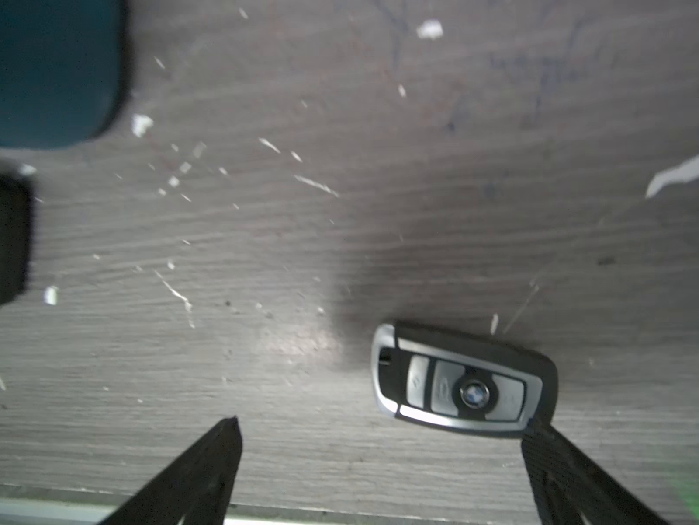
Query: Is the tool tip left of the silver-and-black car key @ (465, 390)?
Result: Yes.
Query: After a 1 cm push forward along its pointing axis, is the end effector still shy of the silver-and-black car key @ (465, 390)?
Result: Yes.
